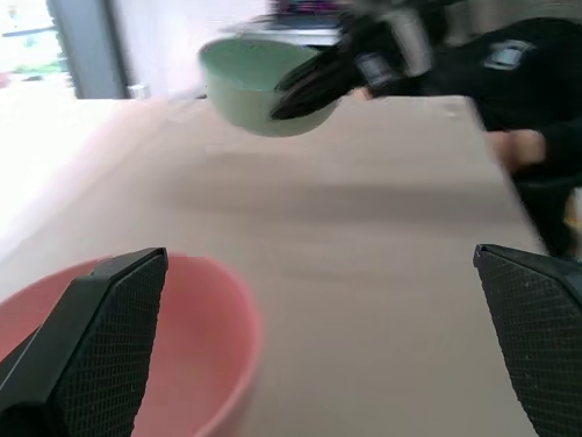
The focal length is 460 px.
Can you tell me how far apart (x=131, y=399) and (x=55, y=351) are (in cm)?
1.9

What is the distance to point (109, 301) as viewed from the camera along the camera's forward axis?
0.071 meters

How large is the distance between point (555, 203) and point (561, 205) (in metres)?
0.012

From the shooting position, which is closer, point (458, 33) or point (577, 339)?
point (577, 339)

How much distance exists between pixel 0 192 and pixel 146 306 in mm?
465

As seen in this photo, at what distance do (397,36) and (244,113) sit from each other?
0.138m

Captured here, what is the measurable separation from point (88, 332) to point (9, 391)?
12 mm

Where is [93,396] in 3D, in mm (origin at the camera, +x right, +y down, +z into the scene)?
(-28, 25, 64)

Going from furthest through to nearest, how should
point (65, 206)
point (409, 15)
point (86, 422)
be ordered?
point (65, 206) > point (409, 15) > point (86, 422)

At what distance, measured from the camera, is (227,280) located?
0.227 meters

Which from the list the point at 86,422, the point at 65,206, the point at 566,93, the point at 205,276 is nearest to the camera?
the point at 86,422

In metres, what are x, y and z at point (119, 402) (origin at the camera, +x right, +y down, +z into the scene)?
(-0.027, 0.029, 0.070)

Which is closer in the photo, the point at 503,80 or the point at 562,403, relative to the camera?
the point at 562,403

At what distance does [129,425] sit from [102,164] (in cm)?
48.4

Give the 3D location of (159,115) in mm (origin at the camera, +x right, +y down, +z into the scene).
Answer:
(-191, -150, 662)

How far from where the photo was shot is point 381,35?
312 mm

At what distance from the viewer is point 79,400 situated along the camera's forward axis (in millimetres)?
61

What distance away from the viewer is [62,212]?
42.0 cm

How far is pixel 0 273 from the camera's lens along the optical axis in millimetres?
336

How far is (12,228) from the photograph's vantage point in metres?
0.395

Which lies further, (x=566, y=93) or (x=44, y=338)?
(x=566, y=93)

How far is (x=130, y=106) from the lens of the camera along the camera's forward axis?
2.357ft

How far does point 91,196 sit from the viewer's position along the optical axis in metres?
0.443
